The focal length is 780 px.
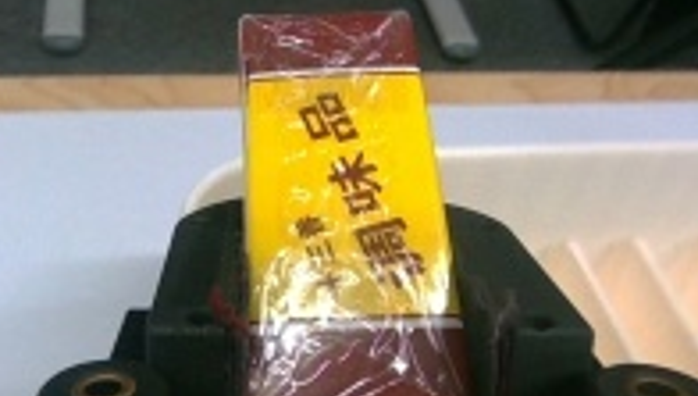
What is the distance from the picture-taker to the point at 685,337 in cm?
22.5

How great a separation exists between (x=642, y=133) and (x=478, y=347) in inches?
13.76

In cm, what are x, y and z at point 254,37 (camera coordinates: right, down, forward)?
(-1.1, -1.9, 9.3)

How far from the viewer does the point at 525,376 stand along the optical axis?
73 millimetres

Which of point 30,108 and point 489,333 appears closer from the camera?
point 489,333

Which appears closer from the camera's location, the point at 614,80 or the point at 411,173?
the point at 411,173

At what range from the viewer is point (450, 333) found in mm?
76

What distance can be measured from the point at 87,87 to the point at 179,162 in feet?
0.28

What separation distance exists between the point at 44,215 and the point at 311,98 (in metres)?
0.23

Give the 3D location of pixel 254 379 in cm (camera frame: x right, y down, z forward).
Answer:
(-0.9, 1.7, 7.3)

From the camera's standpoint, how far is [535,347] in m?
0.07

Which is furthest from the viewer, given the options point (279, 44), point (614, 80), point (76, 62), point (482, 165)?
point (76, 62)

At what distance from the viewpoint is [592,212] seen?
9.48 inches

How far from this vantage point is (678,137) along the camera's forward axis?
401 millimetres

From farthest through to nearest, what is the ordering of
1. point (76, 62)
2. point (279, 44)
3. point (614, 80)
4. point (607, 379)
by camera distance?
1. point (76, 62)
2. point (614, 80)
3. point (279, 44)
4. point (607, 379)

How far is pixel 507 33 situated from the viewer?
164.3cm

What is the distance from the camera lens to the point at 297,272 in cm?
7.7

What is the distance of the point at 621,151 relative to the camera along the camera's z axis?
0.23m

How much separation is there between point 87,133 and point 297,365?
274 millimetres

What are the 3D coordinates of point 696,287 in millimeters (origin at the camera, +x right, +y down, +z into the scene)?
(106, 28, 250)

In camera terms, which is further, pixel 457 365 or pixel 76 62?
pixel 76 62

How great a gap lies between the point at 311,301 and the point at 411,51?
33 millimetres
